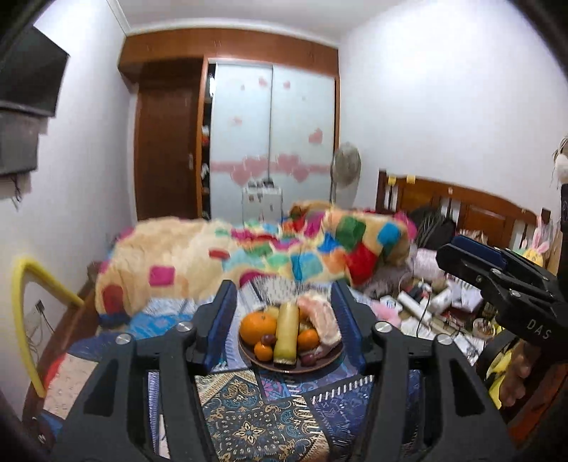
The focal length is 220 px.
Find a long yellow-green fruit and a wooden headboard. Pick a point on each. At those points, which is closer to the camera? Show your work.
Long yellow-green fruit: at (287, 334), depth: about 31.8 cm
Wooden headboard: at (461, 206), depth: about 105.4 cm
Comparison: 31.8 < 105.4
Closer to the camera: long yellow-green fruit
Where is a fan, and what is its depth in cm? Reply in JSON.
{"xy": [346, 167], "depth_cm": 191.5}
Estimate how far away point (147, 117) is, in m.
2.093
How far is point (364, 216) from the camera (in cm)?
88.9
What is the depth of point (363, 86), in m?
1.788
